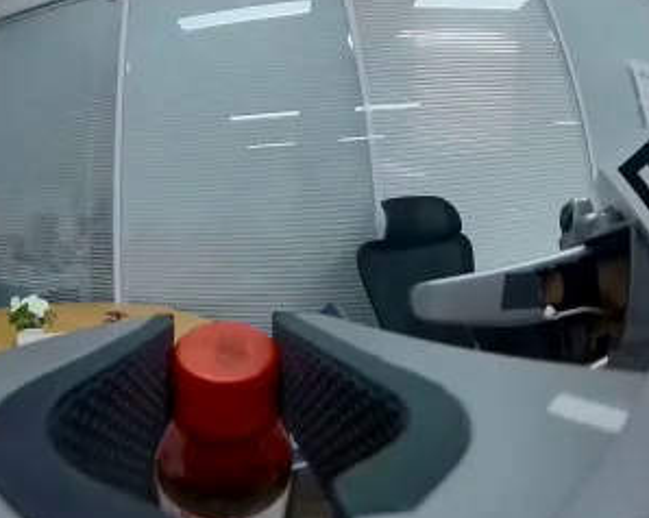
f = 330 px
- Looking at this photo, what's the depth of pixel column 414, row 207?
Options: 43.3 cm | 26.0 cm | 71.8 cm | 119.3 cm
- 119.3 cm
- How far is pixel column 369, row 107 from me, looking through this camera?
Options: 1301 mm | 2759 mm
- 1301 mm
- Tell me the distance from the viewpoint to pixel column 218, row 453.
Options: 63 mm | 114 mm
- 114 mm
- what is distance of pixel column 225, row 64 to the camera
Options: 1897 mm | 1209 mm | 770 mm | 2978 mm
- 1209 mm
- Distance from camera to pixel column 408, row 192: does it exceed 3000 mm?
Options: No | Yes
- No
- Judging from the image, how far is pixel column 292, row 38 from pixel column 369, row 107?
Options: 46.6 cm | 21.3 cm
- 46.6 cm
